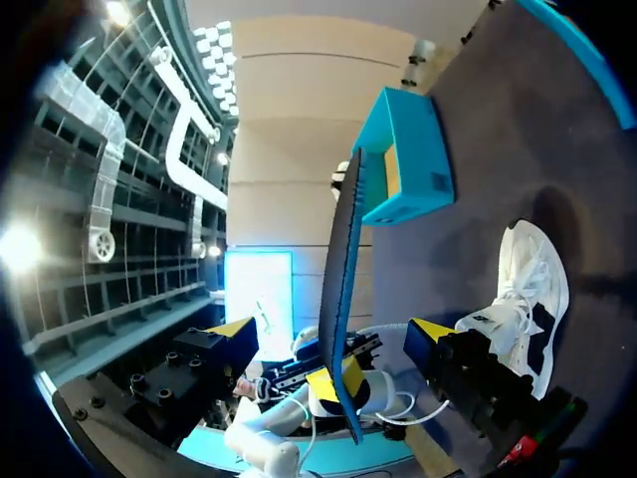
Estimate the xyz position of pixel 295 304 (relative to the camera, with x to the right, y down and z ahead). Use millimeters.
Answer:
(-366, 576, 1969)

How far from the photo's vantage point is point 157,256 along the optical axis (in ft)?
12.241

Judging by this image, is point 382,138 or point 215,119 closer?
point 382,138

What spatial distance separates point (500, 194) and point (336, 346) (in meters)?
0.359

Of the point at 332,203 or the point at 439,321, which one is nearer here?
the point at 439,321

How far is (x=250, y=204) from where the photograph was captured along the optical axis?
6.382ft

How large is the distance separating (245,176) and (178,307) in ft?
14.790

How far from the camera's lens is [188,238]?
453.7 cm

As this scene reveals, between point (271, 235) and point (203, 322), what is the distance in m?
4.901

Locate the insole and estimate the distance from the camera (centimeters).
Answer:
(343,300), 10.3 centimeters

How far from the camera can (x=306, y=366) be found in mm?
213

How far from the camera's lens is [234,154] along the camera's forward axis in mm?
1912

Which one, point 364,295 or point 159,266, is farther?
point 159,266

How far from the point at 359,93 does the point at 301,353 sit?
2.344m

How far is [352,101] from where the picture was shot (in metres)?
1.878

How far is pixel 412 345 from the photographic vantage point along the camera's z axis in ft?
0.320

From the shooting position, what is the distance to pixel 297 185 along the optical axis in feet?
6.587

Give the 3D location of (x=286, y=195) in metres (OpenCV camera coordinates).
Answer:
(-0.458, -0.487, 1.994)
